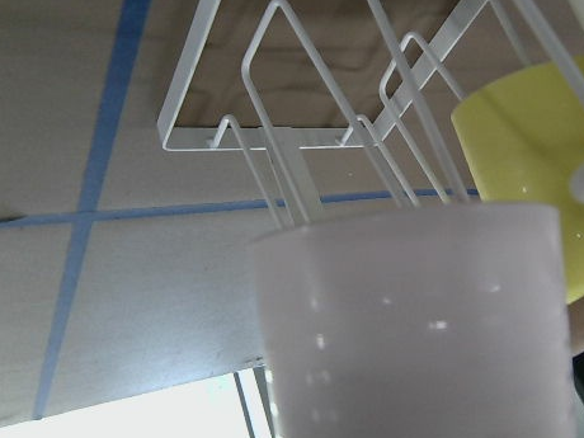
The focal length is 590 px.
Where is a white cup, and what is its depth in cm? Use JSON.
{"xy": [414, 325], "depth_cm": 8.9}
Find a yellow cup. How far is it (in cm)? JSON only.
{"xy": [526, 132], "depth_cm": 20.8}
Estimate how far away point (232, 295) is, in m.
0.515
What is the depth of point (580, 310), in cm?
16.8
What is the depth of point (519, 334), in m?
0.096
